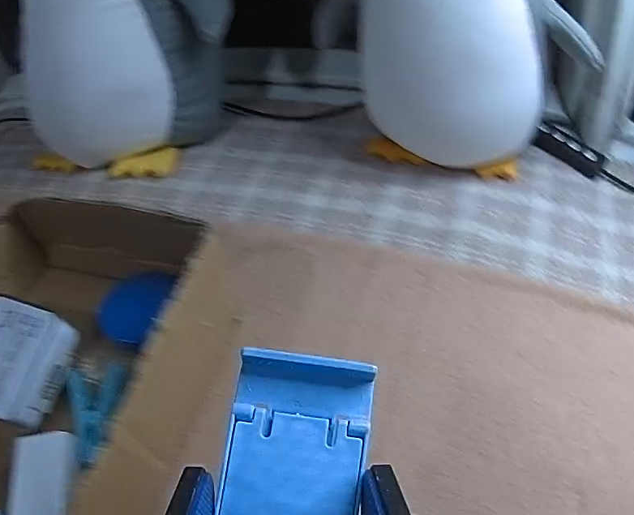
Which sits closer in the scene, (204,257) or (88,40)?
(204,257)

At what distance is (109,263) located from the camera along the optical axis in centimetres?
29.4

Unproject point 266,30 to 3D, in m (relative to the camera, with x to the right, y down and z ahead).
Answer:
(-0.044, -0.216, 0.436)

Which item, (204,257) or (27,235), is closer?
(204,257)

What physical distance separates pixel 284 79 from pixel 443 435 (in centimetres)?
33.5

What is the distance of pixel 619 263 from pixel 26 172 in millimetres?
497

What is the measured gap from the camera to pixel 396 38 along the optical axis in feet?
0.911

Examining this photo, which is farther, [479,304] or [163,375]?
[479,304]

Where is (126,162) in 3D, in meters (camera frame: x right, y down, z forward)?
(-0.152, -0.081, 0.381)

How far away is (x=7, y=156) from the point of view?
1.499 ft

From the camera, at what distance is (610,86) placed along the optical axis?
0.304 m

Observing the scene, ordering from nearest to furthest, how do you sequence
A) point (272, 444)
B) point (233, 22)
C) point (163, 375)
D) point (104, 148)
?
point (272, 444) < point (163, 375) < point (104, 148) < point (233, 22)

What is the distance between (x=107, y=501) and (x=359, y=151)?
0.288 metres

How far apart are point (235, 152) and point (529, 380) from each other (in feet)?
0.879

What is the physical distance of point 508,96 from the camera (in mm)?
281

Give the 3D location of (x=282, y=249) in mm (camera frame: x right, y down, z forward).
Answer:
(-21, -5, 305)

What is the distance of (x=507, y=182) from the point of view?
330mm

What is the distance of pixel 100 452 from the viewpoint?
0.523 ft

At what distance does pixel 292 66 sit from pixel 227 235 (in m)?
0.196

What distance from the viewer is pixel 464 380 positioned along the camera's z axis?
0.235m

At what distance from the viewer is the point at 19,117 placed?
20.32 inches

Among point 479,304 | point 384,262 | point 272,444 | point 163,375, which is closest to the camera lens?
point 272,444

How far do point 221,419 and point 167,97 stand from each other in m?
0.244
